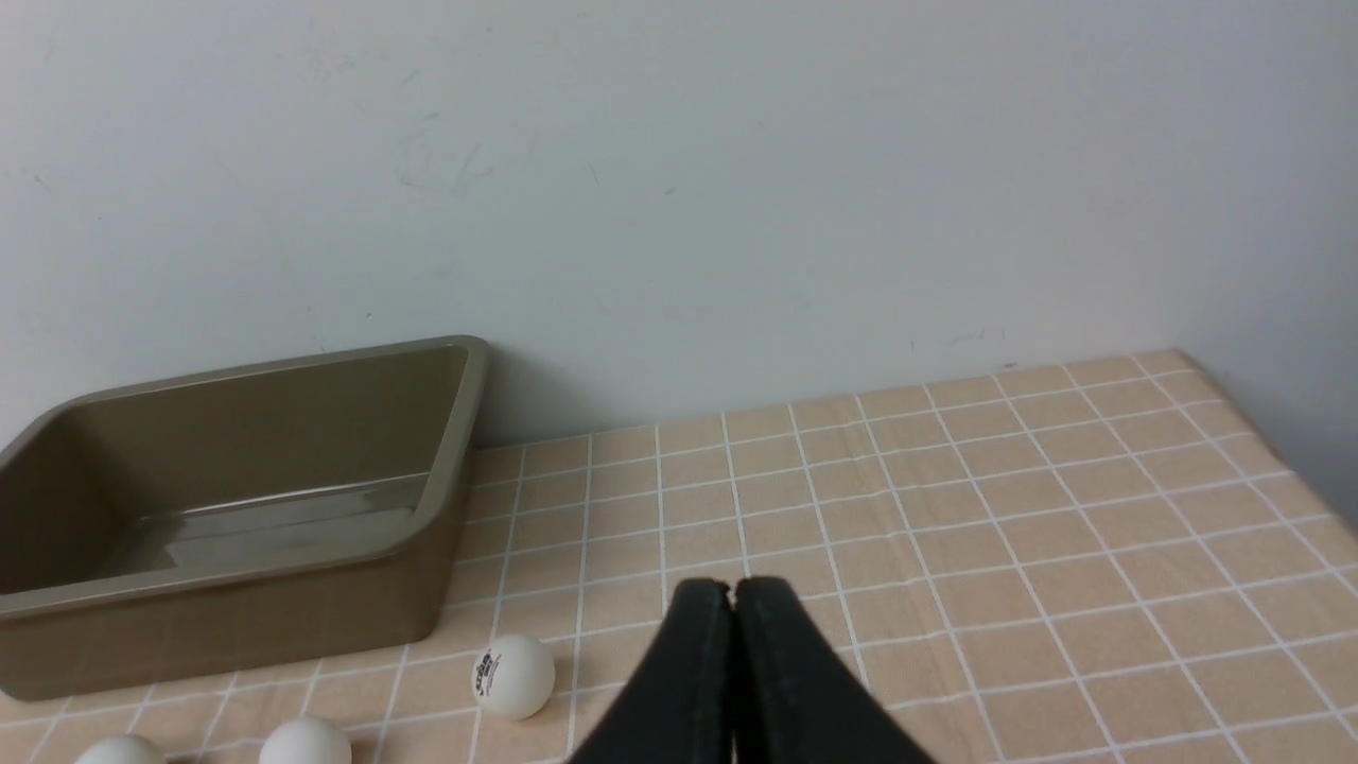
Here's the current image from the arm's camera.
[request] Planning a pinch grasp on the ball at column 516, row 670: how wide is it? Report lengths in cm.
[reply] The ball at column 516, row 670: about 3.9cm.
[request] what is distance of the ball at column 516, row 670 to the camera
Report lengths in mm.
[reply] The depth is 459mm.
